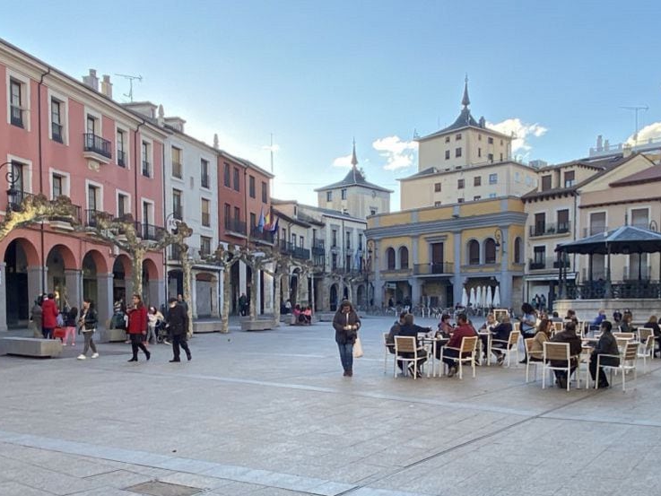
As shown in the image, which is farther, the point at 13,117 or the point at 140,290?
the point at 13,117

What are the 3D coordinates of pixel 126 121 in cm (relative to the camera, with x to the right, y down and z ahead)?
(-1024, -640, 3215)

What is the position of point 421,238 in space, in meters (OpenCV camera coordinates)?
(8.17, -0.88, 54.68)

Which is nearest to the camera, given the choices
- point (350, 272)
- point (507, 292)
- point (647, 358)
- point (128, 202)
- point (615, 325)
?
point (647, 358)

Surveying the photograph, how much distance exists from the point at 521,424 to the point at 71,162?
82.5ft

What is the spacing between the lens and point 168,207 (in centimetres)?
3595

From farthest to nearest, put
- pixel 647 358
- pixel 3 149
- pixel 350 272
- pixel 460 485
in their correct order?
pixel 350 272, pixel 3 149, pixel 647 358, pixel 460 485

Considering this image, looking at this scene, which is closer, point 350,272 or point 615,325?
point 615,325

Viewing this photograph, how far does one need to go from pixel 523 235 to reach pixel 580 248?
2264 cm

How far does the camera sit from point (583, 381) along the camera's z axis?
1063cm

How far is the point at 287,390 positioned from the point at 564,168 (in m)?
45.5

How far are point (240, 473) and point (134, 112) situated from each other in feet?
97.6

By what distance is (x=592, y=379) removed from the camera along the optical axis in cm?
1029

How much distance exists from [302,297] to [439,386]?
24.6 metres

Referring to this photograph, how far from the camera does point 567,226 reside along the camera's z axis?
4506 centimetres

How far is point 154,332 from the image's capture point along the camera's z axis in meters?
20.2

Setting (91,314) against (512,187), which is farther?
(512,187)

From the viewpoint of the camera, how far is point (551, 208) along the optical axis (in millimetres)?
46488

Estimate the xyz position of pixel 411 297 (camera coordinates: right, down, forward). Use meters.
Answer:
(7.43, 4.52, 56.36)

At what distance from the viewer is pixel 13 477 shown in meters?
5.44

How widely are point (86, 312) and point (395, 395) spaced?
9.40m

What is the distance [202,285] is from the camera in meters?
40.4

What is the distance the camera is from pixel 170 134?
36.3 m
